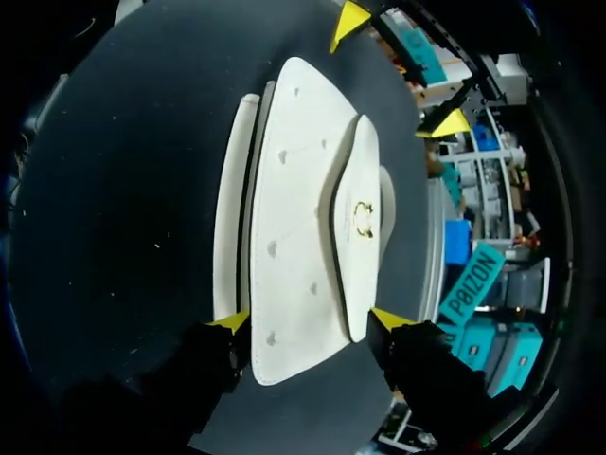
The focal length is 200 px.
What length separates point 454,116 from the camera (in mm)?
98

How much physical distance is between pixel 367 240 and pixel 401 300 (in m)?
0.27

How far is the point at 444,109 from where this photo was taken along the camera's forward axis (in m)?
0.11

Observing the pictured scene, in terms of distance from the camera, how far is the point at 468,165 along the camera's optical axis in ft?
6.40

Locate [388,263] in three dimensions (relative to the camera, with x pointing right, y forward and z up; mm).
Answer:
(118, 297, -43)

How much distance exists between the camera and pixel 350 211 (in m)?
0.13

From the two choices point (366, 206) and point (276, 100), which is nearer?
point (276, 100)

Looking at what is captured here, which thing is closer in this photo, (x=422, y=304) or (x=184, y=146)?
(x=184, y=146)

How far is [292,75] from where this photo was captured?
93 mm

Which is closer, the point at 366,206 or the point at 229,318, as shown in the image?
the point at 229,318

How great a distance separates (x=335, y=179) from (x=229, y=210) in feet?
0.24

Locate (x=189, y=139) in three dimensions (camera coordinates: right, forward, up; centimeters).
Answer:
(-8.3, 10.6, 6.5)

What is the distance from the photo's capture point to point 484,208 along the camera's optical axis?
1810 millimetres

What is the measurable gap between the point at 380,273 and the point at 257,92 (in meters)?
0.27

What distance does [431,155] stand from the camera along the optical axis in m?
1.81

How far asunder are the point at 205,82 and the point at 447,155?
3.04 m

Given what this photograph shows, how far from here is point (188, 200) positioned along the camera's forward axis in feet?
0.36
